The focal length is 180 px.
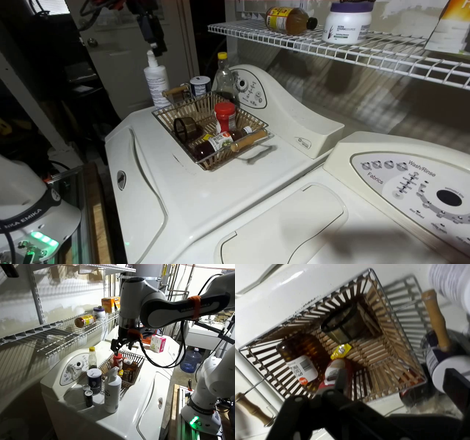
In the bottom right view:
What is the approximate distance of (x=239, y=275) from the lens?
43.3cm

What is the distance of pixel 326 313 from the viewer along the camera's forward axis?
1.364 feet

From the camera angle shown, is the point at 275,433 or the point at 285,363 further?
the point at 285,363

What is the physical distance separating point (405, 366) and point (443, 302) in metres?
0.17

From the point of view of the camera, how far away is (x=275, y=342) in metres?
0.45

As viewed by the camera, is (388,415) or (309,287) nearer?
(309,287)

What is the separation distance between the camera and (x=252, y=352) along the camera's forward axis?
1.380 ft

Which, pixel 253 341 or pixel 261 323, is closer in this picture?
pixel 253 341

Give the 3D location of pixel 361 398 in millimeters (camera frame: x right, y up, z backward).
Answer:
(21, -114, -434)

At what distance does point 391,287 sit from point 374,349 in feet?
0.50

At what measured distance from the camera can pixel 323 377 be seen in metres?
0.46

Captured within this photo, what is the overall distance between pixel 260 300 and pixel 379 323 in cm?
29.0

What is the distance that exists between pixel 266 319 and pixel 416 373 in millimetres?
385

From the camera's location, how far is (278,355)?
461mm

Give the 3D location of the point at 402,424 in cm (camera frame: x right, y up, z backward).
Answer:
(2.5, -3.6, -8.8)

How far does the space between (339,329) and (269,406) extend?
16.25 inches

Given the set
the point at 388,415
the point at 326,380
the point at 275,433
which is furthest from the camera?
the point at 388,415

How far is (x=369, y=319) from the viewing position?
410 millimetres

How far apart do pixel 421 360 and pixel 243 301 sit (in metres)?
0.46

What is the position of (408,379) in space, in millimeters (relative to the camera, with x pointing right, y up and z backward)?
(123, -62, -387)

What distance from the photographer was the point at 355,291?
38.6 cm

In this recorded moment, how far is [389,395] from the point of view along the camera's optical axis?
1.274 ft

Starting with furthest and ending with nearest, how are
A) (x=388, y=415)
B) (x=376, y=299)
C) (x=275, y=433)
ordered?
1. (x=388, y=415)
2. (x=376, y=299)
3. (x=275, y=433)
